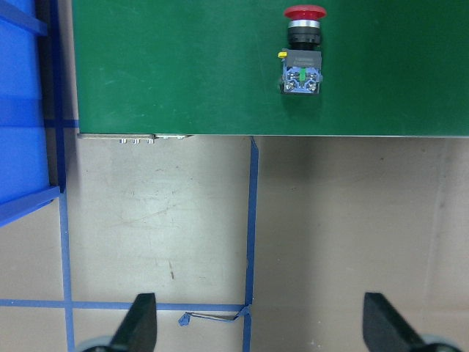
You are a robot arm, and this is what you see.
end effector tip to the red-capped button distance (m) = 0.27
